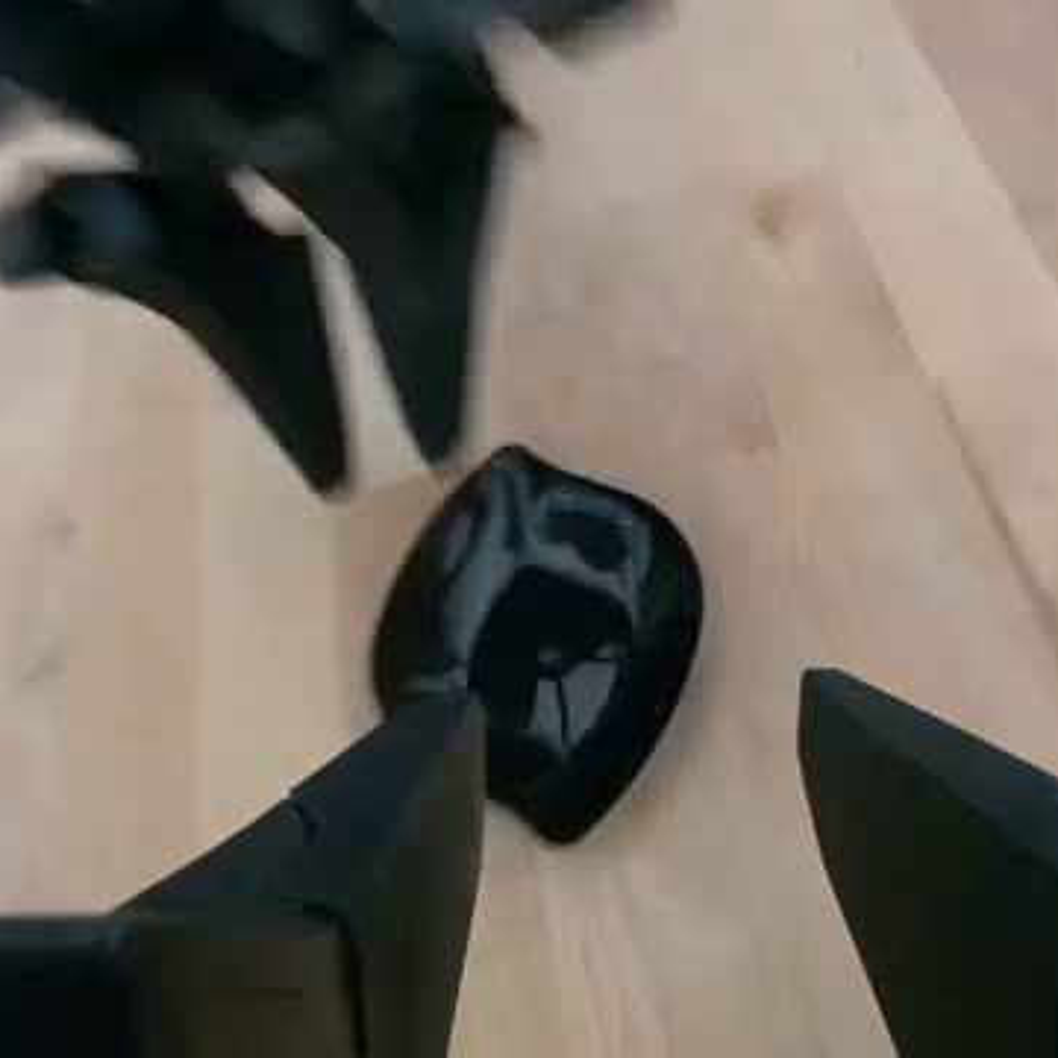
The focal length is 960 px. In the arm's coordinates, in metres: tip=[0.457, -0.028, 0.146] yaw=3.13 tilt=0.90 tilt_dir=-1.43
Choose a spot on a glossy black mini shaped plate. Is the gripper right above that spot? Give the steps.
Glossy black mini shaped plate: at (542, 618)
Spot straight below the gripper: (705, 914)
Gap right in the image ≈ -0.033 m
Gap up in the image ≈ 0.064 m
Image right, in the arm's axes = (cos(yaw), sin(yaw)) = (cos(3.13), sin(3.13)) = (-1.000, 0.012)
Image up, in the arm's axes = (-sin(yaw), cos(yaw)) = (-0.012, -1.000)
Move = gap right × image right + gap up × image up = -0.033 × (-1.000, 0.012) + 0.064 × (-0.012, -1.000) = (0.032, -0.064) m
Goal = tip + move = (0.457, -0.028) + (0.032, -0.064) = (0.489, -0.092) m
Length of the move = √(0.032² + (-0.064)²) = 0.072 m
Lined up (within 0.02 m)? 0.072 ≥ 0.02, so no
